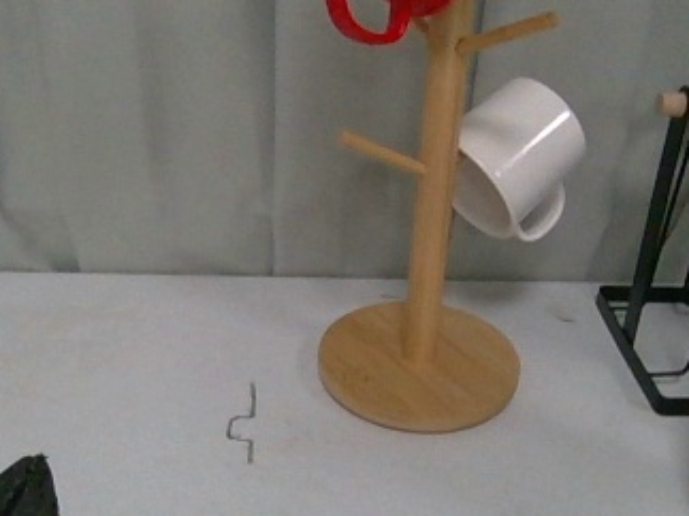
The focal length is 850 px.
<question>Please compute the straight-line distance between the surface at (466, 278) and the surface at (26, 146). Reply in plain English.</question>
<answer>The Euclidean distance from the surface at (466, 278) to the surface at (26, 146) measures 32.4 cm.</answer>
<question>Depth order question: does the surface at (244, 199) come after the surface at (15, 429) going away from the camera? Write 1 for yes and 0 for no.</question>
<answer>1</answer>
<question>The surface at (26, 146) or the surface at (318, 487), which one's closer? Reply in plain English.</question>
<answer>In the depth comparison of the surface at (318, 487) and the surface at (26, 146), the closer one is the surface at (318, 487).</answer>
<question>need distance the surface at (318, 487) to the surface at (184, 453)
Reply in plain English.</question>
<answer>The direct distance between the surface at (318, 487) and the surface at (184, 453) works out to 7.9 cm.</answer>
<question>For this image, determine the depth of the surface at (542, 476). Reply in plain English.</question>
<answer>Along the camera's viewing axis, the surface at (542, 476) is 46.6 cm out.</answer>
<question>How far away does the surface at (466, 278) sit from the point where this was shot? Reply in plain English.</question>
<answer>The surface at (466, 278) is at a depth of 64.1 cm.</answer>
